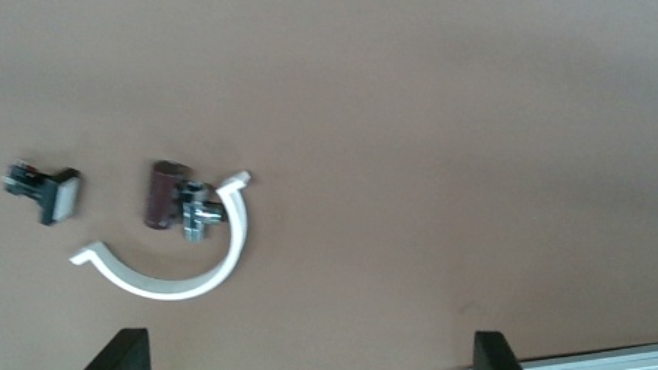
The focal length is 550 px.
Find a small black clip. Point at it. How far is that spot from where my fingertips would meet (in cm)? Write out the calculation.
Where the fingertips would meet: pixel (311, 361), depth: about 16.4 cm
Small black clip: pixel (47, 190), depth: about 50.9 cm
Ahead = object depth - fingertip depth = 50.9 - 16.4 = 34.5 cm
Right of the fingertips: about -26.8 cm
Down from the fingertips: about -2.8 cm
Straight-line distance = sqrt(ahead^2 + right^2 + down^2) = sqrt(34.5^2 + (-26.8)^2 + (-2.8)^2) = 43.8 cm
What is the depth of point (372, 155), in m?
0.52
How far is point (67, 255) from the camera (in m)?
0.56
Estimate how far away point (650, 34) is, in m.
0.48
